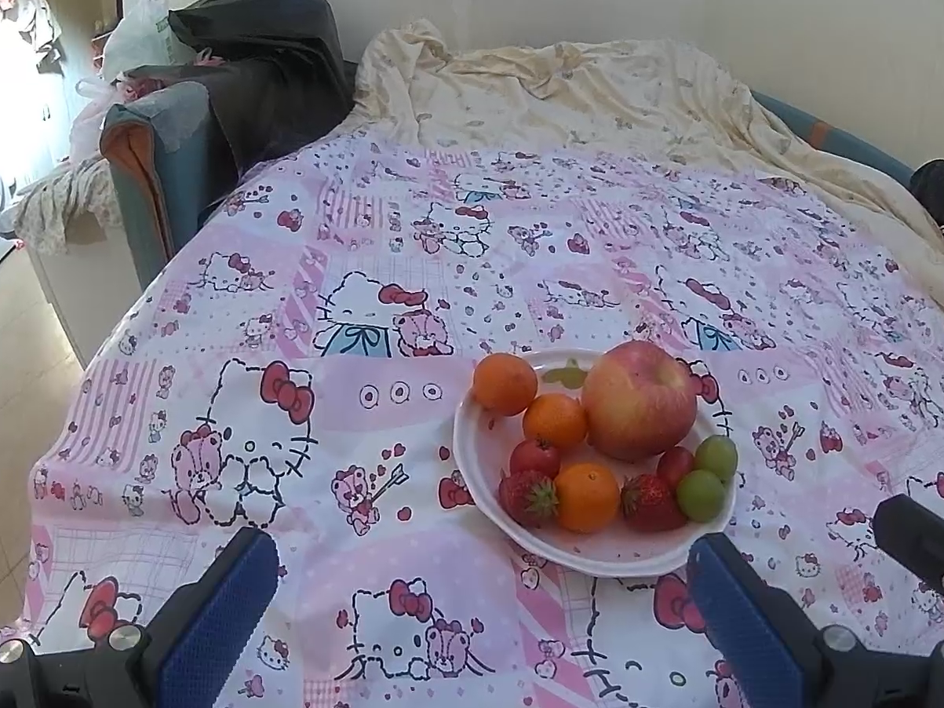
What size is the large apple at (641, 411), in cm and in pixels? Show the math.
Actual size ≈ 7.7 cm
Opposite edges: (621, 344), (654, 455)
Apparent size = √((654 − 621)² + (455 − 344)²) = 116 px
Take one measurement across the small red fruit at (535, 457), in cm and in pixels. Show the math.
Actual size ≈ 3.1 cm
Opposite edges: (511, 454), (560, 461)
Apparent size = √((560 − 511)² + (461 − 454)²) = 49 px
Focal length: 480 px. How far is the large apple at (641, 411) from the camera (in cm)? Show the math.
Distance from the camera = focal length × actual size ÷ apparent size = 480 × 7.7 ÷ 116 = 31.9 cm
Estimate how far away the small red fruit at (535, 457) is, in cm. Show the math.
Distance from the camera = focal length × actual size ÷ apparent size = 480 × 3.1 ÷ 49 = 30.4 cm
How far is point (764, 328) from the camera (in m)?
0.441
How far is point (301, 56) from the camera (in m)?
0.855
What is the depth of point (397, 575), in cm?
23.7
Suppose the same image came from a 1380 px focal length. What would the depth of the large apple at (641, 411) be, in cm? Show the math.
Distance from the camera = focal length × actual size ÷ apparent size = 1380 × 7.7 ÷ 116 = 91.6 cm
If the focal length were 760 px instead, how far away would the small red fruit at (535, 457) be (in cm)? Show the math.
Distance from the camera = focal length × actual size ÷ apparent size = 760 × 3.1 ÷ 49 = 48.1 cm
